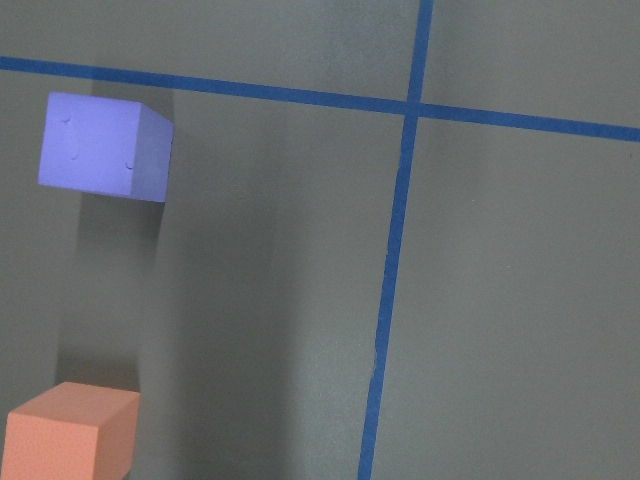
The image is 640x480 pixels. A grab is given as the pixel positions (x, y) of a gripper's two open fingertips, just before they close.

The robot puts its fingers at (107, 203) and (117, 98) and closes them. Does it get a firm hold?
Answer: Yes

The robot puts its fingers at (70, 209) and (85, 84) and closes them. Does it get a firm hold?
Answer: Yes

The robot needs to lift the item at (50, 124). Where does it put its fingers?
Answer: [[108, 213], [116, 89]]

